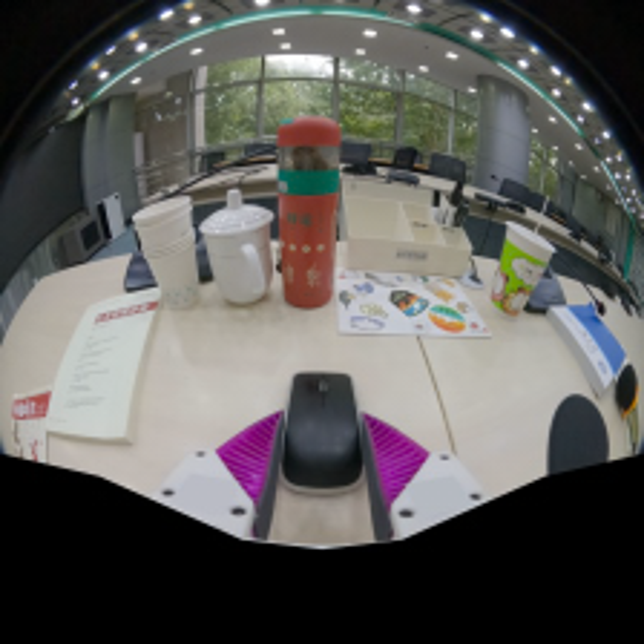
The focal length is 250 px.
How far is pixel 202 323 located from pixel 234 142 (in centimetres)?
524.0

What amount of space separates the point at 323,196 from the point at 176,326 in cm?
23.4

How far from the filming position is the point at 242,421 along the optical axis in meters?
0.196

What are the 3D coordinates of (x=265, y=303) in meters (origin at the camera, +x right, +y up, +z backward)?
(-0.074, 0.024, -0.324)

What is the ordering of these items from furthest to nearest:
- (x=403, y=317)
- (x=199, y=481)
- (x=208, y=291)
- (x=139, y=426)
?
(x=208, y=291) → (x=403, y=317) → (x=139, y=426) → (x=199, y=481)

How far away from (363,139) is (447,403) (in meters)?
5.303

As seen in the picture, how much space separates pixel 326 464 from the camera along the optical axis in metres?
0.126

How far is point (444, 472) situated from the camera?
81 millimetres

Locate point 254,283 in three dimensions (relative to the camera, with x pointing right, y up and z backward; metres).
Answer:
(-0.073, 0.041, -0.264)

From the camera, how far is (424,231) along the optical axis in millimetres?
384

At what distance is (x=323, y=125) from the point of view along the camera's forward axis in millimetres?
186

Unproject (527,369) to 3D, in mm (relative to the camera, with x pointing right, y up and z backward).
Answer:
(266, -63, -239)

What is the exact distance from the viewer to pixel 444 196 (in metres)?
0.392

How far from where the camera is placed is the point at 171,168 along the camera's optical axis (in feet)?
12.271

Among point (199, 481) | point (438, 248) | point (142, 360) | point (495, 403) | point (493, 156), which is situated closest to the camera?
point (199, 481)

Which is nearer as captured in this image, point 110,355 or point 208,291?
point 110,355

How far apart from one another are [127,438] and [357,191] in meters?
0.502

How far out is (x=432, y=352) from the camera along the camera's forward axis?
26.5cm

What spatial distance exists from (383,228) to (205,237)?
0.276 m

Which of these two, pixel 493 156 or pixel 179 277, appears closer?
pixel 179 277

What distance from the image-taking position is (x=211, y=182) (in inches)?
50.37

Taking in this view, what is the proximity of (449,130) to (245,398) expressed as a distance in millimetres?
6001

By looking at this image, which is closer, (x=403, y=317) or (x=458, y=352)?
(x=458, y=352)
